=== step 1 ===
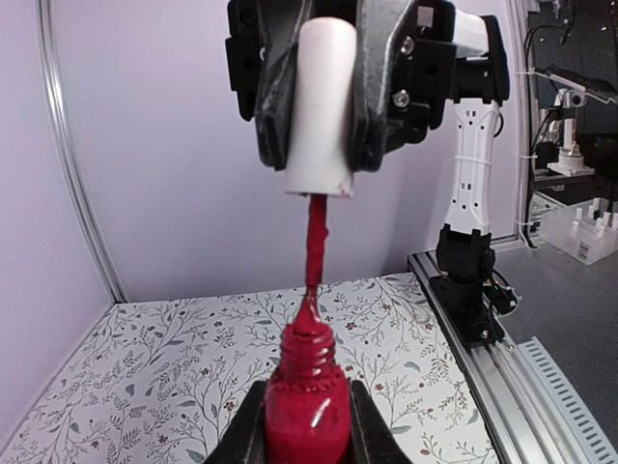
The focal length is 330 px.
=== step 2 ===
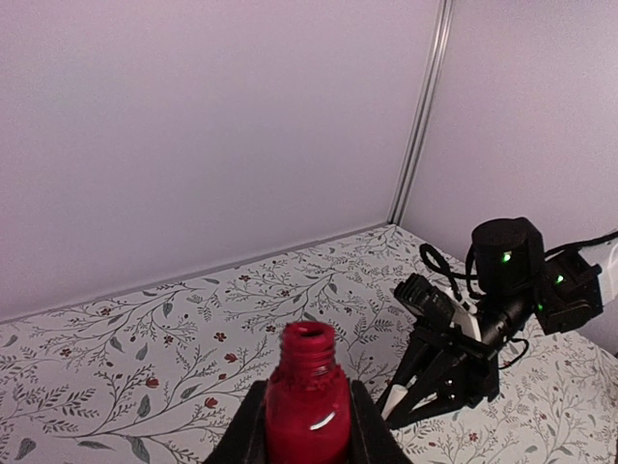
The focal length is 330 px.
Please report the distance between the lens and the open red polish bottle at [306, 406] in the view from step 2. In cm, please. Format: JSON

{"answer_cm": 6.4}

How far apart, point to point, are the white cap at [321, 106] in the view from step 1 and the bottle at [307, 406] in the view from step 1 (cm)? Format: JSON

{"answer_cm": 6.4}

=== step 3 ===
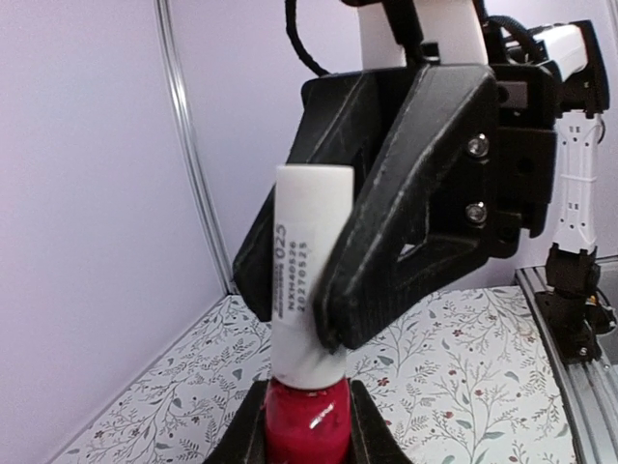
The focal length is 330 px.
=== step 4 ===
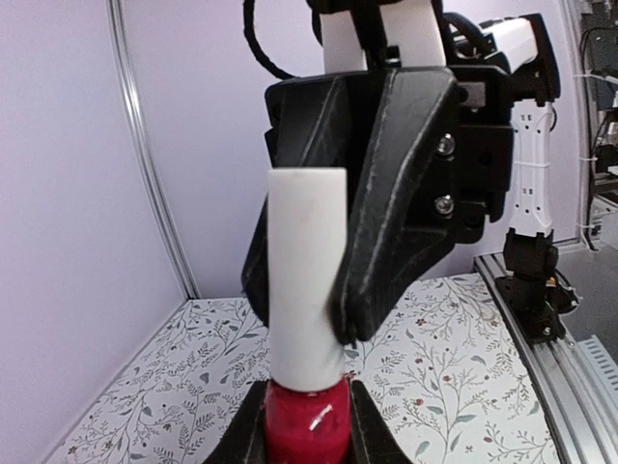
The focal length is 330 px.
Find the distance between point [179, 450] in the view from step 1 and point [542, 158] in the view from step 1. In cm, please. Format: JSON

{"answer_cm": 143.8}

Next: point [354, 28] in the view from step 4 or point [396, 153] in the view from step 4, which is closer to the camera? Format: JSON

{"answer": "point [396, 153] in the view from step 4"}

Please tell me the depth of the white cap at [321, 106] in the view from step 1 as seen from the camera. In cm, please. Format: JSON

{"answer_cm": 6.8}

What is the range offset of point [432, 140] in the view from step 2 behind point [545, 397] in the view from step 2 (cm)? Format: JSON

{"answer_cm": 44.5}

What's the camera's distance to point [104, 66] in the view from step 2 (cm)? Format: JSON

{"answer_cm": 32.1}

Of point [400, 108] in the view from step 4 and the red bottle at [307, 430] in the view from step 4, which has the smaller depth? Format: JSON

{"answer": "red bottle at [307, 430] in the view from step 4"}

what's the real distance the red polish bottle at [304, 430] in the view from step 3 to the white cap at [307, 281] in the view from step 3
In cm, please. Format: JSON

{"answer_cm": 3.2}

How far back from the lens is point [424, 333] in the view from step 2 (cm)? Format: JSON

{"answer_cm": 28.8}

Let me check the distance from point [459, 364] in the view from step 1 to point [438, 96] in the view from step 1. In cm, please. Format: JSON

{"answer_cm": 40.3}

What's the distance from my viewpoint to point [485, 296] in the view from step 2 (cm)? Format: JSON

{"answer_cm": 30.5}

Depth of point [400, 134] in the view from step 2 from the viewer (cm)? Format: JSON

{"answer_cm": 80.6}

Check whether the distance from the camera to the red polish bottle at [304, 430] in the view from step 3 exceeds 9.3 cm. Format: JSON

{"answer": false}

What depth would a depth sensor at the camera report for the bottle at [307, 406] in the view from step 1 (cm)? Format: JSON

{"answer_cm": 6.2}

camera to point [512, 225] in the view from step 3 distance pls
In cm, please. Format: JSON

{"answer_cm": 9.9}

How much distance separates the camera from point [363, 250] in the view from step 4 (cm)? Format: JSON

{"answer_cm": 6.2}

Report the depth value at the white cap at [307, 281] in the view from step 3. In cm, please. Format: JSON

{"answer_cm": 5.9}

